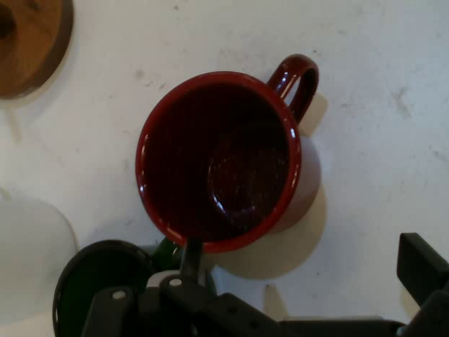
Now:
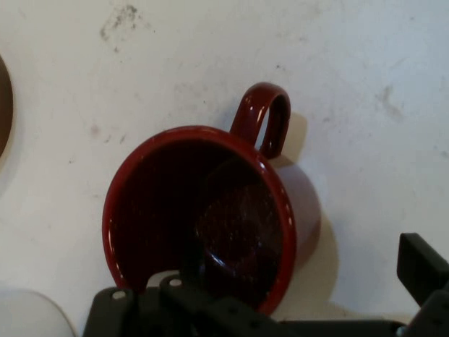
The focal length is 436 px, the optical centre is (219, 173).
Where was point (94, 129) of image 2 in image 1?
[139, 73]
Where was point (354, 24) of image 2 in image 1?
[389, 29]
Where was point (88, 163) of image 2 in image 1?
[126, 100]
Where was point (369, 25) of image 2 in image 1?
[400, 33]
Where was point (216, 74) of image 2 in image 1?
[259, 47]
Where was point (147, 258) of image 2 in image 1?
[166, 181]
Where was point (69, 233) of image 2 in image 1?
[93, 158]
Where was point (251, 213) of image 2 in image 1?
[260, 173]
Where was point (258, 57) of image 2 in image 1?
[299, 40]
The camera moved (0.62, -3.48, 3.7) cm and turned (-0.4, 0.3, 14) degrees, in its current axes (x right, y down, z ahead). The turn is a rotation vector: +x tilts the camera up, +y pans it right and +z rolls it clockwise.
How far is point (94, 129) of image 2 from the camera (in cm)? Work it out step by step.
Same point in image 1: (139, 73)
Lens distortion: small
Without the rotation = (139, 73) rotated by (0.4, -0.3, -14) degrees = (114, 92)
Parallax in y = 92 - 129 = -37 px
Pixels from centre = 92 - 173 = -81 px
Depth = (focal length · move down - pixels from centre · move ahead) / parallax = (436 · (-3.48) - (-81) · 3.7) / (-37) = (-1517.28 - (-299.7)) / (-37) = -1217.58 / (-37) = 32.9 cm
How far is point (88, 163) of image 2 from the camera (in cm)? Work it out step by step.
Same point in image 1: (126, 100)
Lens distortion: small
Without the rotation = (126, 100) rotated by (0.4, -0.3, -14) degrees = (108, 122)
Parallax in y = 122 - 163 = -41 px
Pixels from centre = 122 - 173 = -51 px
Depth = (focal length · move down - pixels from centre · move ahead) / parallax = (436 · (-3.48) - (-51) · 3.7) / (-41) = (-1517.28 - (-188.7)) / (-41) = -1328.58 / (-41) = 32.4 cm
